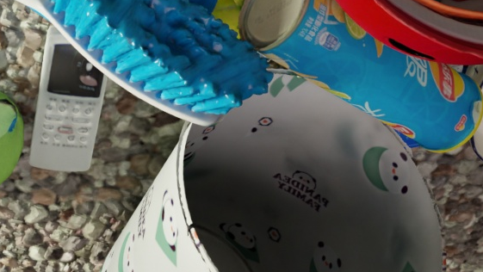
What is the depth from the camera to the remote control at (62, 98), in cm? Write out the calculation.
Edges: (55, 28), (35, 167)
Actual size parallel to the image plane ~ 12.6 cm
Size in the image = sqrt((55 - 35)**2 + (167 - 28)**2) = 140 px
Focal length ~ 790 px
Distance from the camera = focal length * actual size / size in the image = 790 * 12.6 / 140 = 71.1 cm
